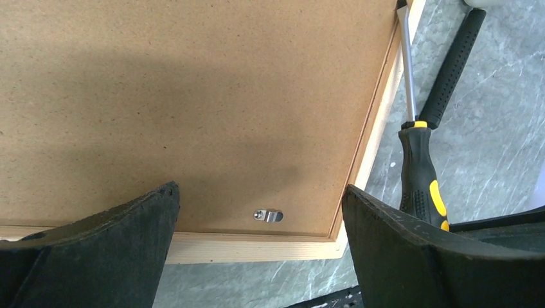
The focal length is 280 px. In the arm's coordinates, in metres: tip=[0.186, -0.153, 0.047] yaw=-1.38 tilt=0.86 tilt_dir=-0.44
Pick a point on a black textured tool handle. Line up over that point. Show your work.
Black textured tool handle: pixel (455, 61)
Spot straight below the gripper: (236, 175)
Error right in the picture ≈ 0.235 m
Error up in the picture ≈ 0.082 m
Picture right, in the arm's axes = (cos(yaw), sin(yaw)) = (cos(-1.38), sin(-1.38)) = (0.190, -0.982)
Picture up, in the arm's axes = (-sin(yaw), cos(yaw)) = (0.982, 0.190)
Move = error right × picture right + error up × picture up = 0.235 × (0.190, -0.982) + 0.082 × (0.982, 0.190) = (0.125, -0.215) m
Goal = tip + move = (0.186, -0.153) + (0.125, -0.215) = (0.311, -0.368) m
Length of the move = √(0.125² + (-0.215)²) = 0.249 m
Lined up before the move (within 0.02 m)? 0.249 ≥ 0.02, so no
